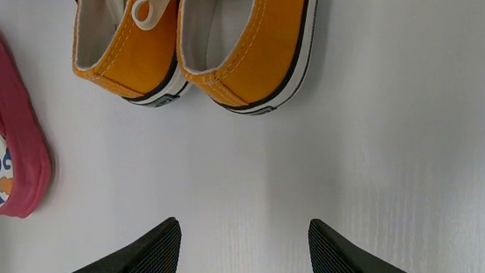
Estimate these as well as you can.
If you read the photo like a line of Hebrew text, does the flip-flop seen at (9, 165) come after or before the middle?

after

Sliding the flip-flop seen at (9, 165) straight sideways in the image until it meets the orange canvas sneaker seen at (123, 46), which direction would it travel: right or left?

right

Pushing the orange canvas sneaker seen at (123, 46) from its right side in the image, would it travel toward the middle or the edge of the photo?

the edge

